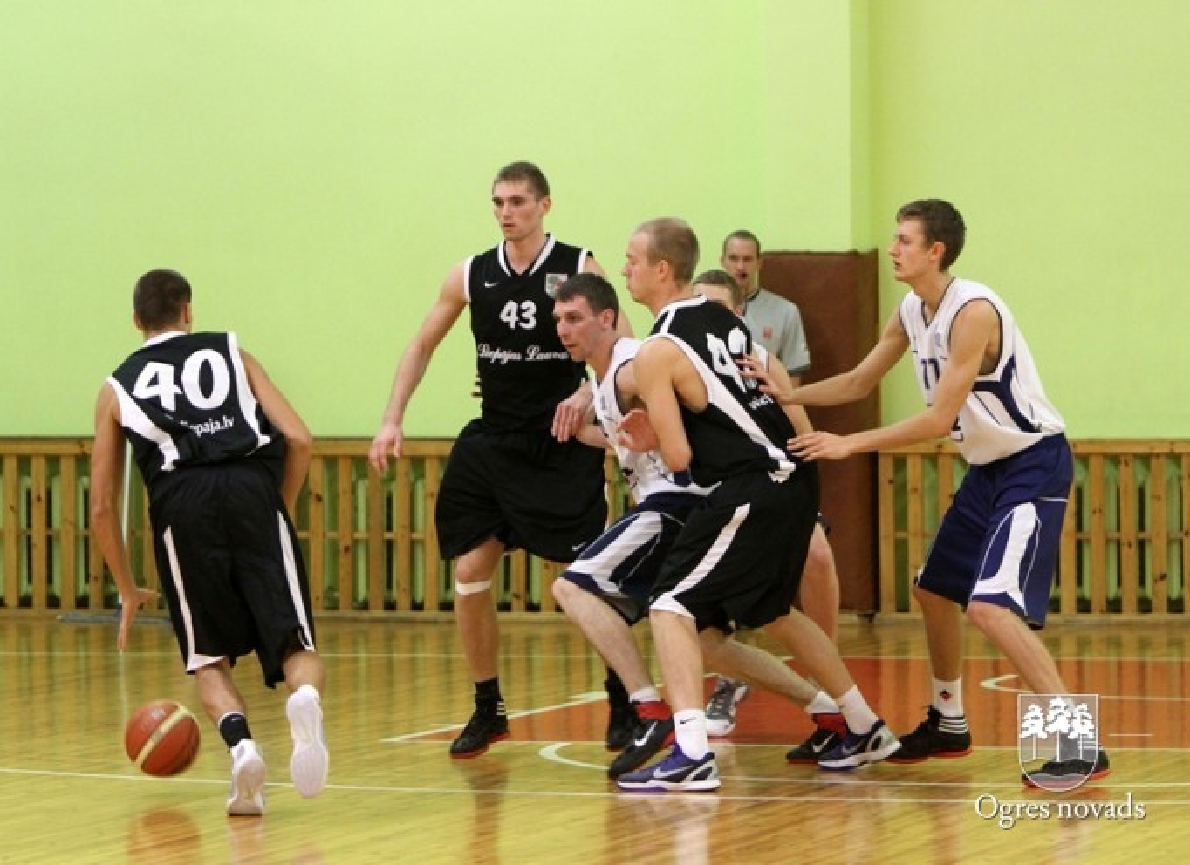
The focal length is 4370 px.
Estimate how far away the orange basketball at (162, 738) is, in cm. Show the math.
Edges: (162, 700), (162, 777)
True size ≈ 23.6 cm
Size in pixels = 777 - 700 = 77 px
Distance = focal length × true size / size in pixels = 4370 × 23.6 / 77 = 1339.4 cm
